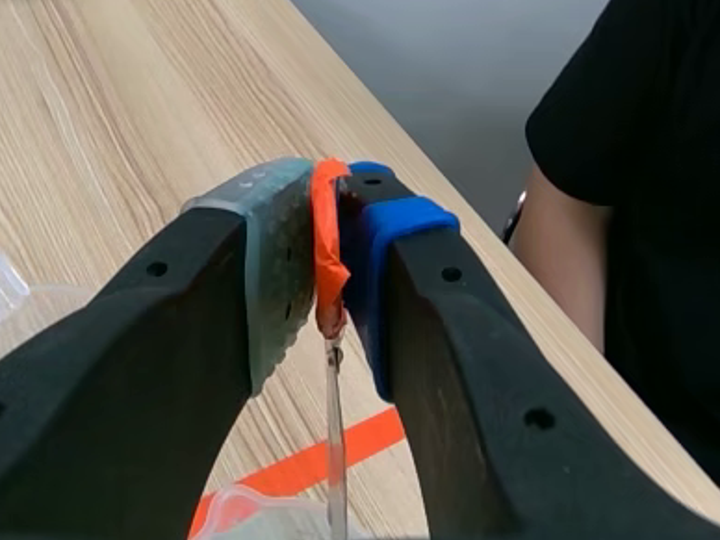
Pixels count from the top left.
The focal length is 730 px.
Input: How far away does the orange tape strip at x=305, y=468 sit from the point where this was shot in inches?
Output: 15.5 inches.
